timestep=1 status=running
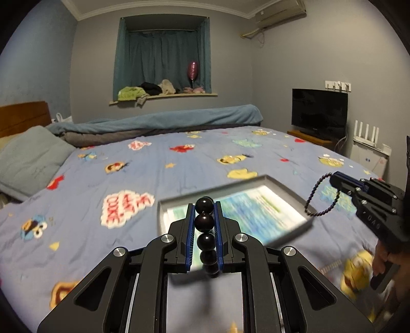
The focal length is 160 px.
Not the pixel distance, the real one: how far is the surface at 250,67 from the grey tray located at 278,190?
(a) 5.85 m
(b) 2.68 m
(b)
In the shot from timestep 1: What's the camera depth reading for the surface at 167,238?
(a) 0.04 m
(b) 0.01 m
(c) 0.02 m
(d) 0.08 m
(d)
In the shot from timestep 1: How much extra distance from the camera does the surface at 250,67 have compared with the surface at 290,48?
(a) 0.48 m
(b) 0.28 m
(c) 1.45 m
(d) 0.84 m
(d)
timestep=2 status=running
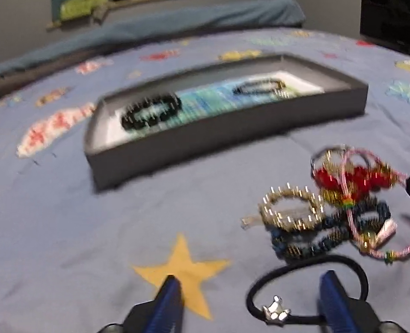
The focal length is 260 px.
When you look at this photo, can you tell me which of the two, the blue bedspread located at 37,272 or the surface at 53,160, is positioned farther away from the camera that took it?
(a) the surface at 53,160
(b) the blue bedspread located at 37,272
(a)
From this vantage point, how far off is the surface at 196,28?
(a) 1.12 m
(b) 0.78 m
(a)
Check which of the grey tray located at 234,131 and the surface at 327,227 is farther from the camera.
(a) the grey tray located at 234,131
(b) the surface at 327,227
(a)
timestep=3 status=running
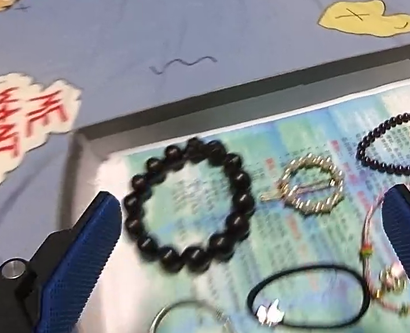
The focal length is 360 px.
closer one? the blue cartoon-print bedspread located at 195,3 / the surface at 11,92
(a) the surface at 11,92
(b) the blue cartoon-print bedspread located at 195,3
(a)
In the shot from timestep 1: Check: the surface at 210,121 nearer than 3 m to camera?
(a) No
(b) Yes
(b)
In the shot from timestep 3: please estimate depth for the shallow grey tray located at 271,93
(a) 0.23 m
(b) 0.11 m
(a)
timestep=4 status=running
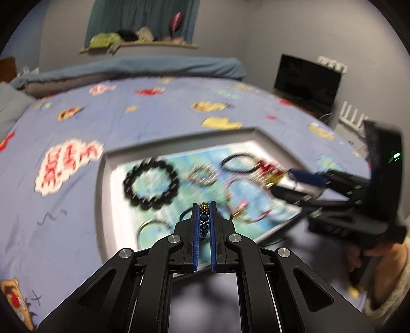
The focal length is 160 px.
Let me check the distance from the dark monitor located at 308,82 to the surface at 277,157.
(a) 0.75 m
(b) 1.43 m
(b)
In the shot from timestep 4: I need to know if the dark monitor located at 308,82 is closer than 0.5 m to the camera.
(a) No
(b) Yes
(a)
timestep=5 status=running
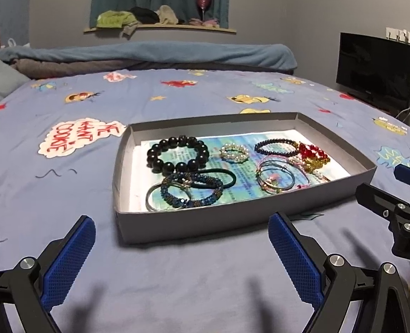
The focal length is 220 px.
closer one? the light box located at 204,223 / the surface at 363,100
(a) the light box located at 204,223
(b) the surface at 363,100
(a)
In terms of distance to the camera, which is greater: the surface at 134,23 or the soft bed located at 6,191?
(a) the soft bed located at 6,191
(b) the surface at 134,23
(b)
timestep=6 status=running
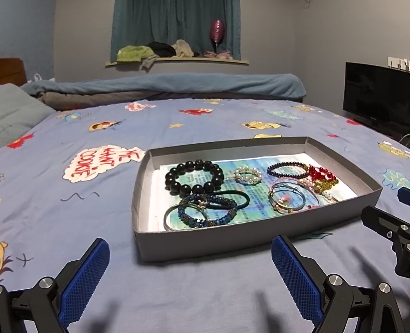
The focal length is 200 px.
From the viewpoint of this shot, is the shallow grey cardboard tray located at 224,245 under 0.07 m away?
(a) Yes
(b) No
(b)
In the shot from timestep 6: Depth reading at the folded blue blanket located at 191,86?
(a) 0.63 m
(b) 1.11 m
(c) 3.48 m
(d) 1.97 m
(b)
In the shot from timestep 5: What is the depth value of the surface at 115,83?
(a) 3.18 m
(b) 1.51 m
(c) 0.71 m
(c)
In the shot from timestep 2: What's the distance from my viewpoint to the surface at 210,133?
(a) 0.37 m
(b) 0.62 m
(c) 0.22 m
(c)
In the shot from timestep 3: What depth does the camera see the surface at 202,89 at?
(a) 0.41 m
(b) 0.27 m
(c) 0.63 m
(b)
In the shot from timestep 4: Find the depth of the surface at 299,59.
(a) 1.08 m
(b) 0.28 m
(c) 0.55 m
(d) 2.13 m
(a)
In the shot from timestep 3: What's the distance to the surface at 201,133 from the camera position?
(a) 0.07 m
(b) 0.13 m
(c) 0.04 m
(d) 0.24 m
(d)
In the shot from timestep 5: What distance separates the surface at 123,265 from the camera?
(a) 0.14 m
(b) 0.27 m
(a)
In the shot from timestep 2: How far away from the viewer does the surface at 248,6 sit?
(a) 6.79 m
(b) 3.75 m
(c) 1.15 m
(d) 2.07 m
(c)
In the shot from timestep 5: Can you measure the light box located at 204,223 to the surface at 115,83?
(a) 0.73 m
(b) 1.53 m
(a)
